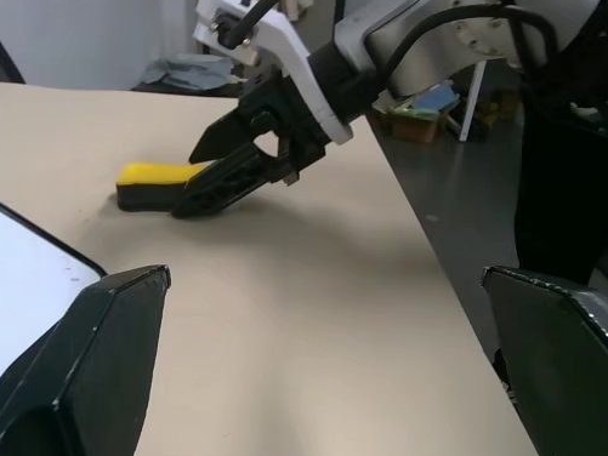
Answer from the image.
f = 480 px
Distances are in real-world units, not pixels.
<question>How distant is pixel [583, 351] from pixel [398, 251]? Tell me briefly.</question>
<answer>The 3D distance between pixel [398, 251] and pixel [583, 351] comes to 239 mm.</answer>
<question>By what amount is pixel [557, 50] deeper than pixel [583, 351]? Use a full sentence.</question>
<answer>In this image, pixel [557, 50] is behind pixel [583, 351] by roughly 182 mm.</answer>
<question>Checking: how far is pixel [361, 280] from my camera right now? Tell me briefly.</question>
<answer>Looking through the camera, pixel [361, 280] is about 277 mm away.</answer>
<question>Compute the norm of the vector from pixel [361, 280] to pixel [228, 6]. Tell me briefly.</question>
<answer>The straight-line distance between pixel [361, 280] and pixel [228, 6] is 164 mm.</answer>
